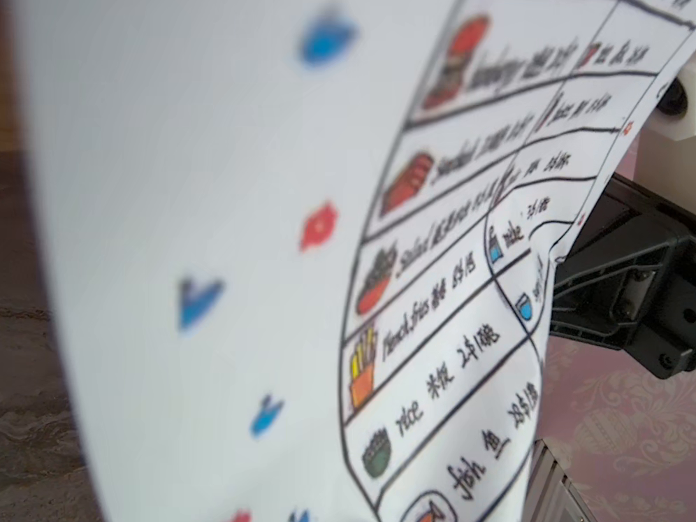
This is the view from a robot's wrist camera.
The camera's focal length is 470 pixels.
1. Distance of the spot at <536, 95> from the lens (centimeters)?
about 8.2 centimetres
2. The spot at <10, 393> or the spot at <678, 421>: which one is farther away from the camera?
the spot at <678, 421>
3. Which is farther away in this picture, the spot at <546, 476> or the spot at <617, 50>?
the spot at <546, 476>
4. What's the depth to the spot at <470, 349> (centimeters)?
about 11.7 centimetres
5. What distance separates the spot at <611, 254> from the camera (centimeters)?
about 20.8 centimetres
